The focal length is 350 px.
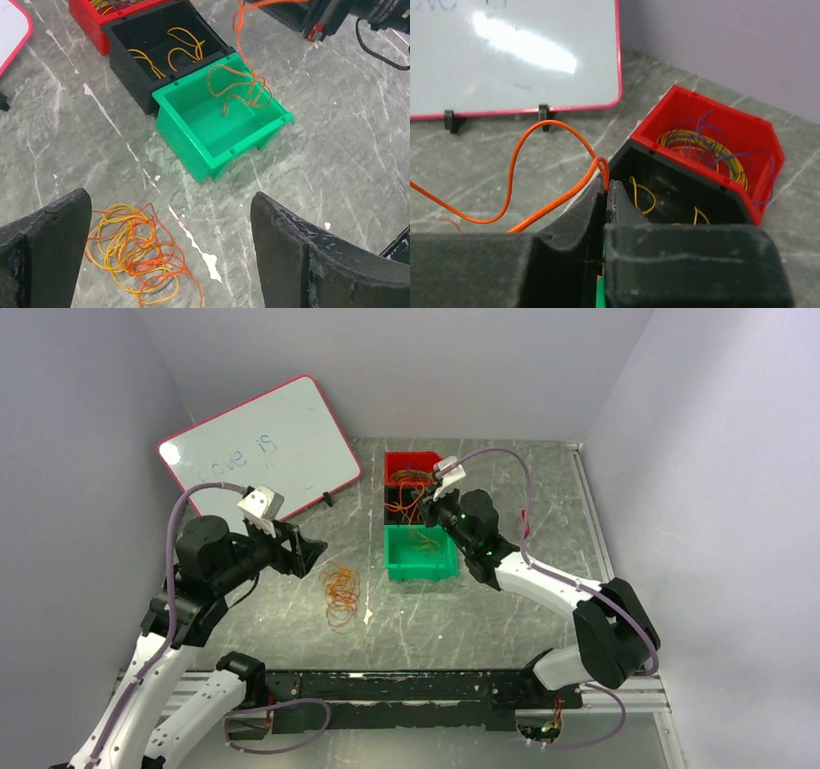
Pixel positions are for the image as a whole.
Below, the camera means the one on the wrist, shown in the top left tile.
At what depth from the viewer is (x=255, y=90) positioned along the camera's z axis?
1.683ft

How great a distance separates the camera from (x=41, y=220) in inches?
3.94

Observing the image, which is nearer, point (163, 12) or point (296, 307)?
point (296, 307)

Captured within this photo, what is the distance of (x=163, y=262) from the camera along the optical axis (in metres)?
0.41

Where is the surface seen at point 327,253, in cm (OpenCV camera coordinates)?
(2.9, 2.3, 8.3)

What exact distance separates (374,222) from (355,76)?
0.27 meters

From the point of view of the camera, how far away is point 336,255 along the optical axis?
0.268 ft

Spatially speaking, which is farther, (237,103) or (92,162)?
(237,103)

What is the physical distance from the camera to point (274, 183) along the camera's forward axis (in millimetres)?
496

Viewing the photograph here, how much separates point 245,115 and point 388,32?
15.86 inches

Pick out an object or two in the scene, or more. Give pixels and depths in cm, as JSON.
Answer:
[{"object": "green bin", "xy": [189, 140], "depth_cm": 40.1}]

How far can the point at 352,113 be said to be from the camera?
59.1 cm

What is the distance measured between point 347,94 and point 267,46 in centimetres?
15.9

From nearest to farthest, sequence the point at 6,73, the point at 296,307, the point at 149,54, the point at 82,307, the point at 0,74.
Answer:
1. the point at 296,307
2. the point at 82,307
3. the point at 0,74
4. the point at 6,73
5. the point at 149,54

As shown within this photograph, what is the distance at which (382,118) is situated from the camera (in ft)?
1.99

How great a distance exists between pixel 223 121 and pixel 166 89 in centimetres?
12.4

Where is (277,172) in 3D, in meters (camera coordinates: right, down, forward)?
(0.103, 0.026, 0.505)

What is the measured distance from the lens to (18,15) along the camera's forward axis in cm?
43.9
